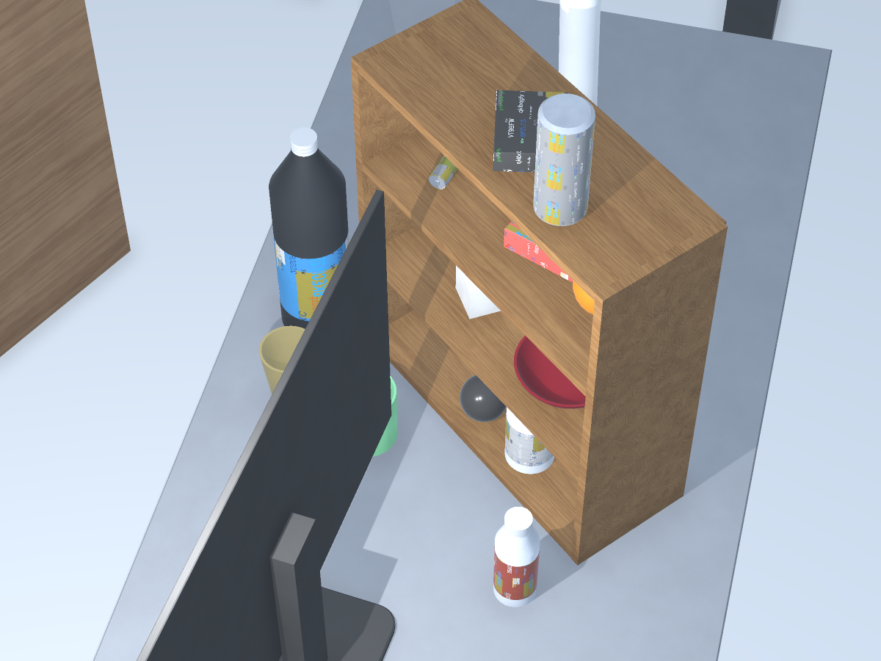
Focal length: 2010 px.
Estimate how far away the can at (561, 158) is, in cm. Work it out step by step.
Physical size ≈ 5.2 cm
Edges: (535, 157), (591, 161)
Size in the image = √((591 − 535)² + (161 − 157)²) = 56 px
Depth = focal length × physical size ÷ size in the image = 2010 × 5.2 ÷ 56 = 186.6 cm
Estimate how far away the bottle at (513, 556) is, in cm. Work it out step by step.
Physical size ≈ 4.7 cm
Edges: (494, 555), (538, 558)
Size in the image = √((538 − 494)² + (558 − 555)²) = 44 px
Depth = focal length × physical size ÷ size in the image = 2010 × 4.7 ÷ 44 = 214.7 cm
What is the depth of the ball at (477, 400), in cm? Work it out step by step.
Physical size ≈ 5.3 cm
Edges: (462, 386), (495, 418)
Size in the image = √((495 − 462)² + (418 − 386)²) = 46 px
Depth = focal length × physical size ÷ size in the image = 2010 × 5.3 ÷ 46 = 231.6 cm
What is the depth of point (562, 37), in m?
2.19
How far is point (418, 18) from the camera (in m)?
2.81
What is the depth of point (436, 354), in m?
2.42
